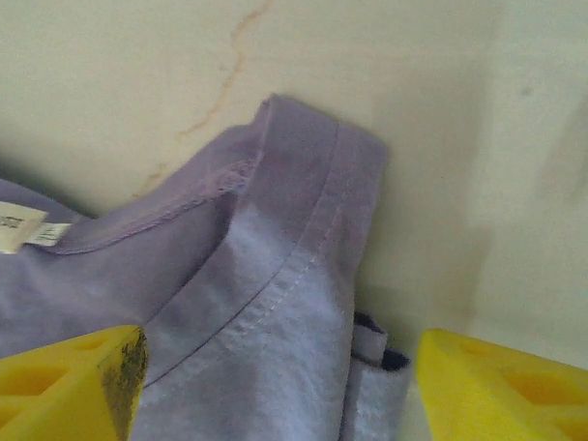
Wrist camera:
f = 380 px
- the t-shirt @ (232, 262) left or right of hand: left
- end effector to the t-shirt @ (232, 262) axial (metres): 0.016
